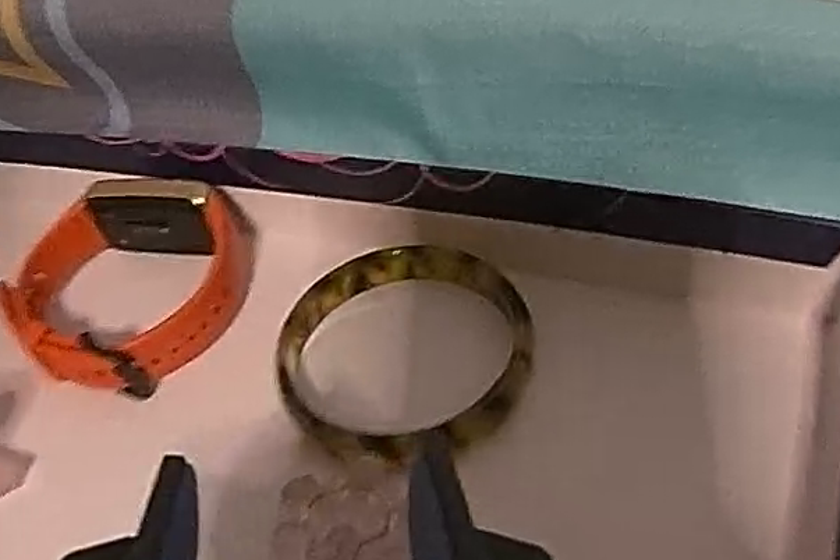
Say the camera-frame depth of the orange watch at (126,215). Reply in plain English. The estimated depth of the orange watch at (126,215) from the camera is 24.7 centimeters.
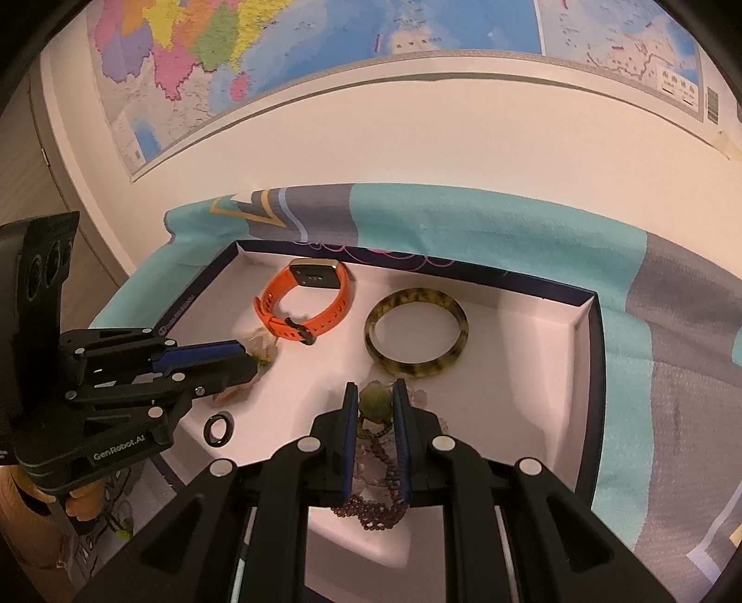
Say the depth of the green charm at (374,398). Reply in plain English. The estimated depth of the green charm at (374,398) from the camera is 12.3 centimeters.
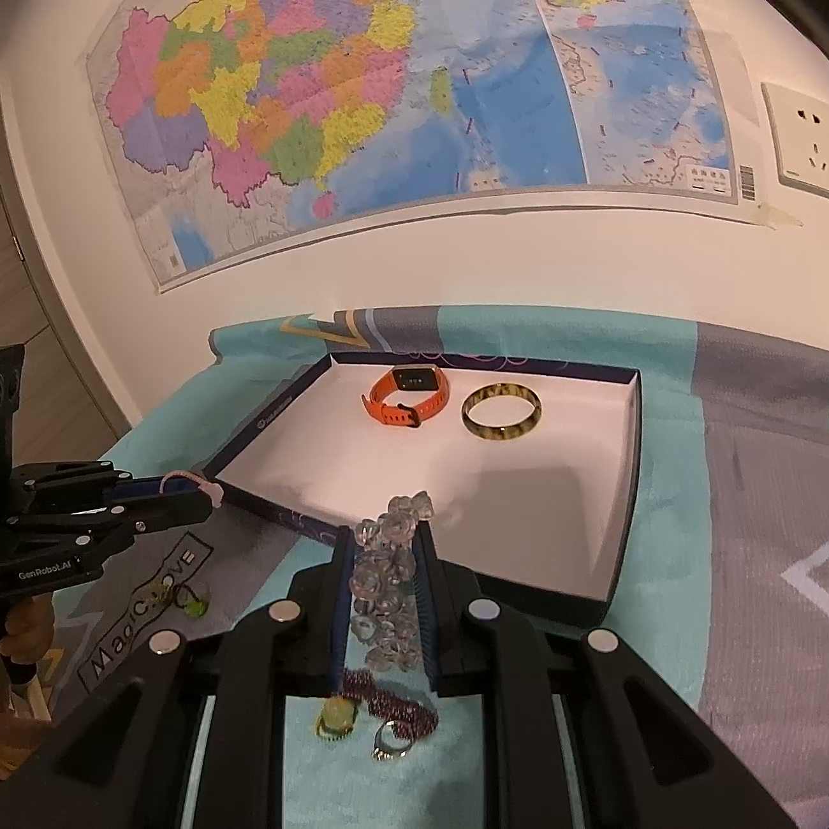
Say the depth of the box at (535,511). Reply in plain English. The estimated depth of the box at (535,511) from the camera is 21.8 centimeters.
